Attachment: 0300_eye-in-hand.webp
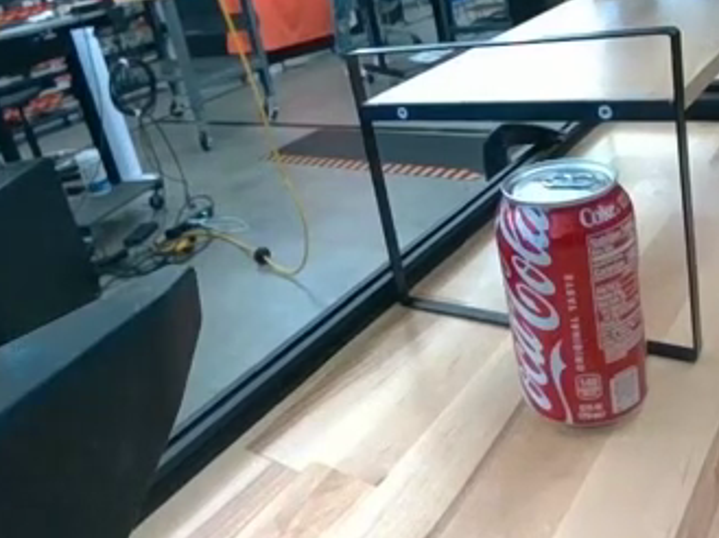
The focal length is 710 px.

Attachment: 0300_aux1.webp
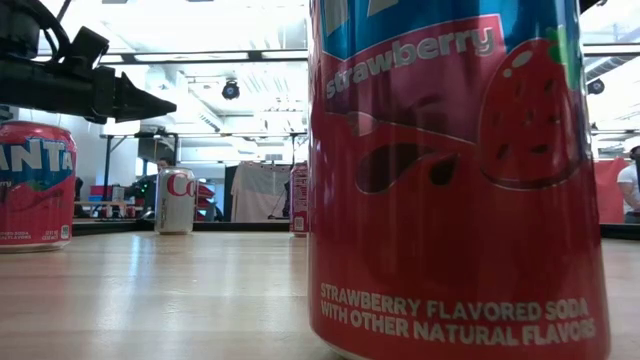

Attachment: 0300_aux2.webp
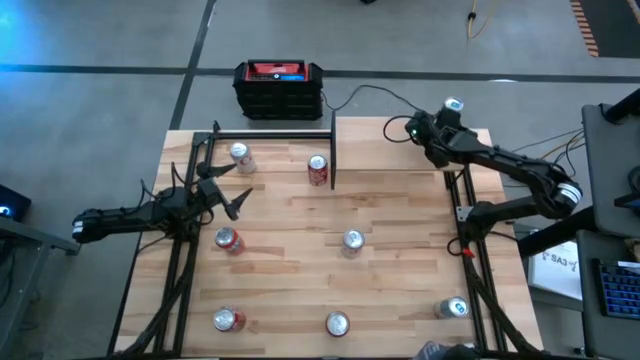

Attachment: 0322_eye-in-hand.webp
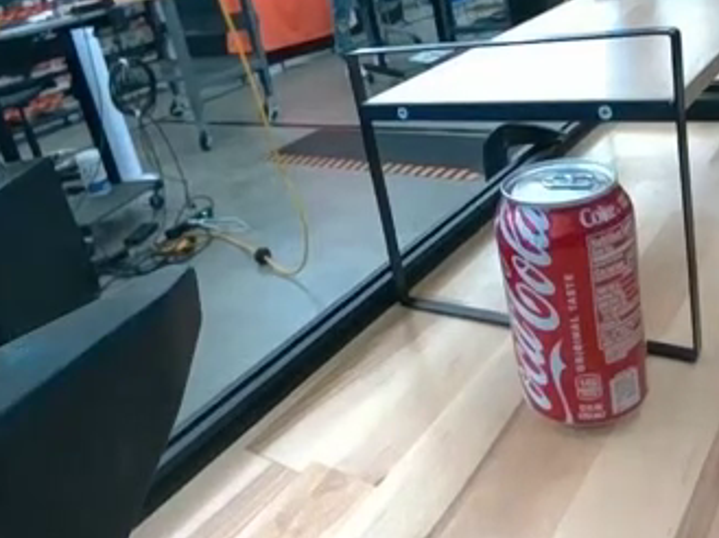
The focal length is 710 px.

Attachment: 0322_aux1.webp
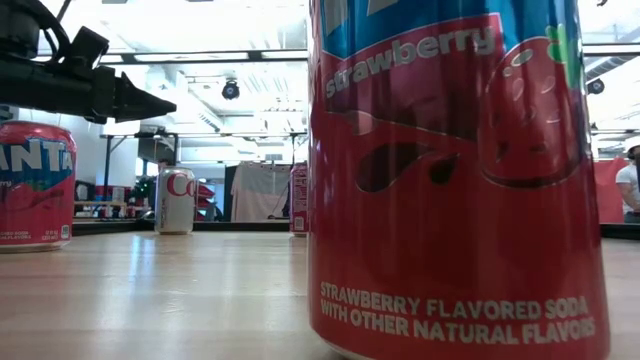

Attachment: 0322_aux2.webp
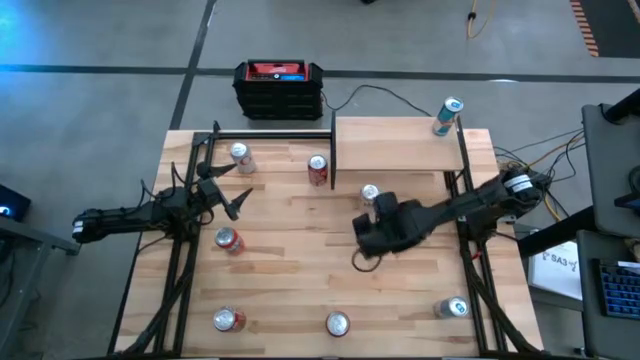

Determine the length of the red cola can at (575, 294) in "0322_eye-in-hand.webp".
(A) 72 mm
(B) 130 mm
B
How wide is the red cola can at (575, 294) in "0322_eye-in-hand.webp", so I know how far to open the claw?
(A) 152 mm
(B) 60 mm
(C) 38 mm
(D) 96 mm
B
